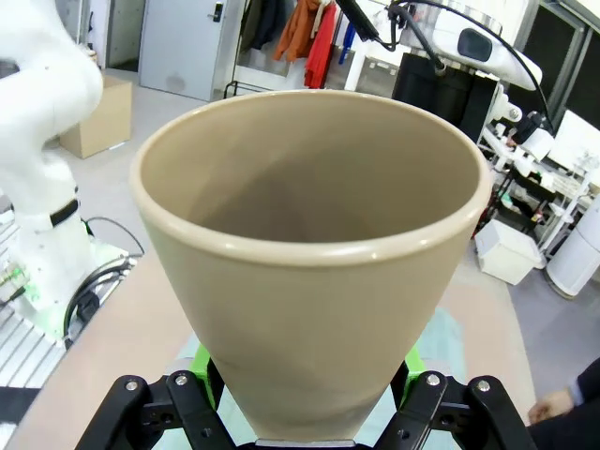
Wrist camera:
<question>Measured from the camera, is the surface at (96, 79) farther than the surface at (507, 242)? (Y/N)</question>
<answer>N</answer>
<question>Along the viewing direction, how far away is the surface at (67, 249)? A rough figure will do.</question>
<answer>About 45 cm</answer>
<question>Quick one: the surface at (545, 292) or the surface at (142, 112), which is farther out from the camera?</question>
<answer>The surface at (142, 112)</answer>
